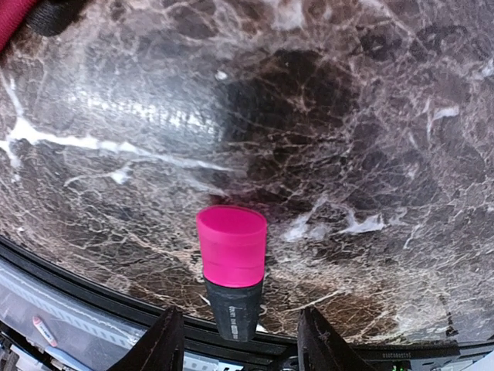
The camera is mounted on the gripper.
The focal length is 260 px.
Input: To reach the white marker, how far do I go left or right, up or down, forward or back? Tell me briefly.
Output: About 28.1 cm left, 19.8 cm down and 8.8 cm forward.
